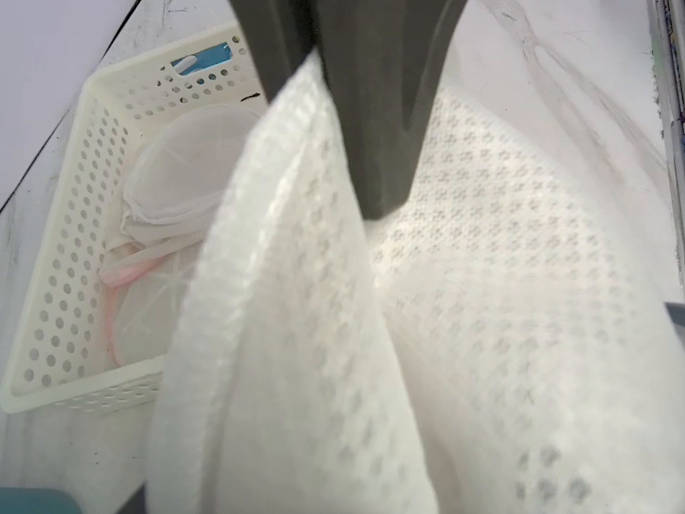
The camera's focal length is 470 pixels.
my fingertips and the white basket at (66, 354), less than 600 millimetres apart?
yes

